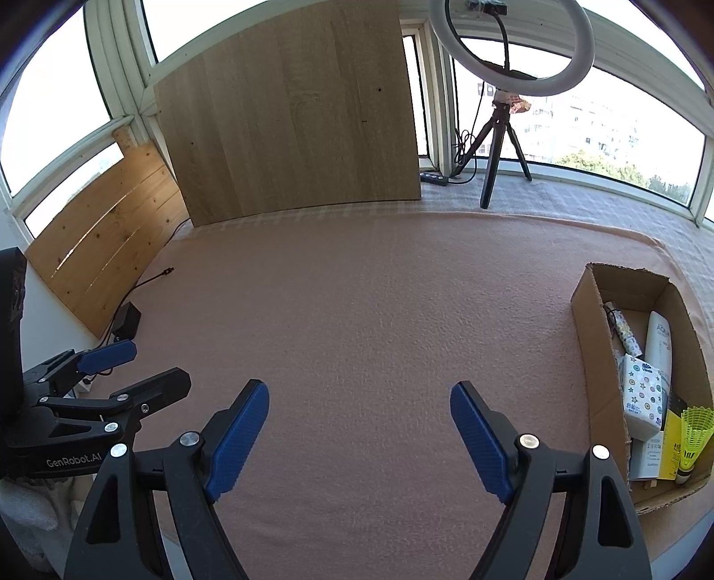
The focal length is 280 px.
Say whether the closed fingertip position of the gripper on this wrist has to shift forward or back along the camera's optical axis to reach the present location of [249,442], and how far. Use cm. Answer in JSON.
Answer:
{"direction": "back", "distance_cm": 4.4}

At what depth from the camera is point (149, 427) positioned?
0.863 feet

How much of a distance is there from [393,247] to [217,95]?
47.4cm

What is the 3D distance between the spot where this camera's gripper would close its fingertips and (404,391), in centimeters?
13.5

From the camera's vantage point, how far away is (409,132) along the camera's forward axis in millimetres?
382

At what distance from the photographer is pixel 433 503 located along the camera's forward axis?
0.589 ft

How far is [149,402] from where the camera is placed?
0.351 feet

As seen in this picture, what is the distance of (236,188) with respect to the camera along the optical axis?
1.672ft

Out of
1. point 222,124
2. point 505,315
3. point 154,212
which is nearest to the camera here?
point 505,315

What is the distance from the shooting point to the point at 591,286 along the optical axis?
0.208m

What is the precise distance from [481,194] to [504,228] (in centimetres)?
12.1

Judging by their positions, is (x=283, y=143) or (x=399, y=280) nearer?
(x=399, y=280)

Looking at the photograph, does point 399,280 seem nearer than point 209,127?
Yes

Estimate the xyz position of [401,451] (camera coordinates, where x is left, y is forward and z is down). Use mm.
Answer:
(-37, 216, 123)

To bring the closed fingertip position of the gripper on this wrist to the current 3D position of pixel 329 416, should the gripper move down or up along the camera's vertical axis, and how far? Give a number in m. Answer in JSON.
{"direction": "down", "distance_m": 0.065}

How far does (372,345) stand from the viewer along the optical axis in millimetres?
291

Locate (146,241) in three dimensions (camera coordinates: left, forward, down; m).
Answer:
(0.535, 0.528, -0.172)

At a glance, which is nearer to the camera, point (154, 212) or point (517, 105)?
point (517, 105)

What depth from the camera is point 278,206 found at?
0.525 m

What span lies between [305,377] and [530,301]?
0.274 meters

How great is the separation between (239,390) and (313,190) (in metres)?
0.384

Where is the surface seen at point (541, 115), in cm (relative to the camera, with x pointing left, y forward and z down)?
(-40.3, 39.0, -42.9)

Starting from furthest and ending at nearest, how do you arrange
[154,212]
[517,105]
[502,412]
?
[154,212] → [517,105] → [502,412]

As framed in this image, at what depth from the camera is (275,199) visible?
51.5 cm

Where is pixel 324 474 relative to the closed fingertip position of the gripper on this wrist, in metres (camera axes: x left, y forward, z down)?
(0.031, 0.084, 0.109)

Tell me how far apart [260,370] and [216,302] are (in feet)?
0.540

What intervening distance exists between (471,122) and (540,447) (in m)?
0.577
